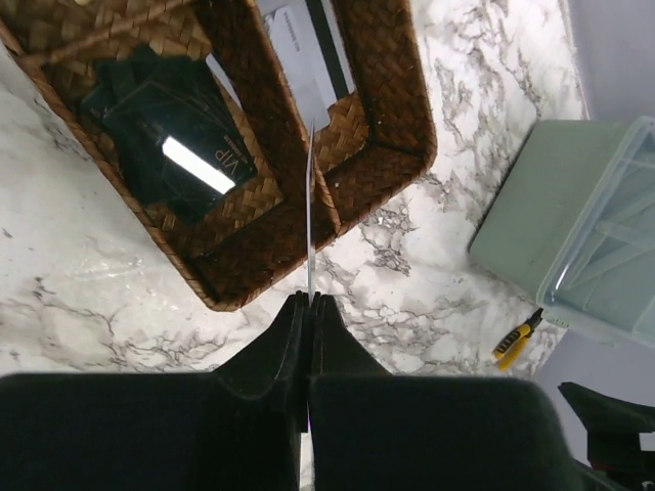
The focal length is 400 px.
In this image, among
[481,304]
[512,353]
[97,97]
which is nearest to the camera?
[97,97]

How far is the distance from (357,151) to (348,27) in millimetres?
94

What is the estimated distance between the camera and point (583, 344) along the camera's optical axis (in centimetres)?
83.1

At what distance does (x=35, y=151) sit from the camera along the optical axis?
221 millimetres

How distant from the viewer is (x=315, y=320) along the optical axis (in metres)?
0.109

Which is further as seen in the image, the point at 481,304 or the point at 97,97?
the point at 481,304

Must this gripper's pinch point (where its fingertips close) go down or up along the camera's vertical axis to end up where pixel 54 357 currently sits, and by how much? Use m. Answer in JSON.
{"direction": "down", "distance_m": 0.054}

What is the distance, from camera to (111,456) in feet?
0.098

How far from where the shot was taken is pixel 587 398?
434 millimetres

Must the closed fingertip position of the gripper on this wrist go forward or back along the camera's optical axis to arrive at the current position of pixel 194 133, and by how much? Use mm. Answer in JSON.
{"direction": "forward", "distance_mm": 111}

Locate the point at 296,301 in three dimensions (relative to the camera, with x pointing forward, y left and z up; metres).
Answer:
(0.127, 0.011, -0.016)

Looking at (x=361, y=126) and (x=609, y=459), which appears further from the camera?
(x=609, y=459)

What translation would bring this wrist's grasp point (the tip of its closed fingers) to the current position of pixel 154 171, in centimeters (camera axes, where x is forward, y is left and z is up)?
(10.7, 10.7, 7.0)

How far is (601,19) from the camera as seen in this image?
435mm

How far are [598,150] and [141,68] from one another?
1.377 ft

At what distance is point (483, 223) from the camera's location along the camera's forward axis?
19.09 inches

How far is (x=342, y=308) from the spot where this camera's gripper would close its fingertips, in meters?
0.268

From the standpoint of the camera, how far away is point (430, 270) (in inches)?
18.66

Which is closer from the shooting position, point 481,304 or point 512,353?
point 481,304

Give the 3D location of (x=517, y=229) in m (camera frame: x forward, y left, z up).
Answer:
(0.447, -0.209, 0.023)

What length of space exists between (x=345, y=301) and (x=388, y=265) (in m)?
0.061

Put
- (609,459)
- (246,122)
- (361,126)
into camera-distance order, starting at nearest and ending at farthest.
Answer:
(246,122)
(361,126)
(609,459)

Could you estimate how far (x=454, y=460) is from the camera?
0.030 m

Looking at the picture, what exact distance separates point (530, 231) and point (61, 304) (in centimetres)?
43.2

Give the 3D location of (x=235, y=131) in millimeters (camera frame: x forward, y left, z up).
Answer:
(274, 65, 82)

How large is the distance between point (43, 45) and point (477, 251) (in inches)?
17.36

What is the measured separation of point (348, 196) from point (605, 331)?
29.6cm
